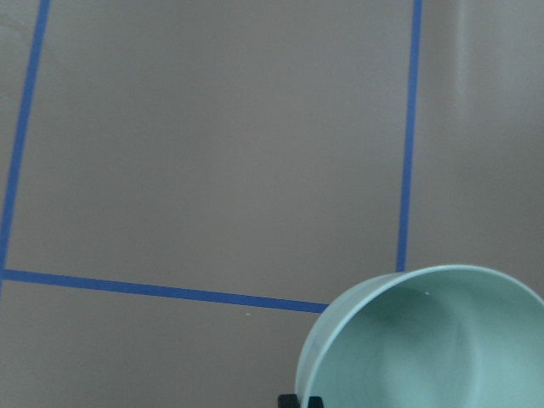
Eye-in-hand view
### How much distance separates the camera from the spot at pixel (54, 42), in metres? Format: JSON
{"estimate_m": 0.392}

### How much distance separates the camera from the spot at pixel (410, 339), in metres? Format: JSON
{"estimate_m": 0.226}

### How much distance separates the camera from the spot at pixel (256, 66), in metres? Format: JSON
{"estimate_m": 0.416}

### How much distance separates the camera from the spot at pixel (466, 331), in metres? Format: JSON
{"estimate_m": 0.216}

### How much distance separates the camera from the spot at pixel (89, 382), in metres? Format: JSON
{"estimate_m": 0.372}

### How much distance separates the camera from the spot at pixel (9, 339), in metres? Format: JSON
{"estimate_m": 0.366}

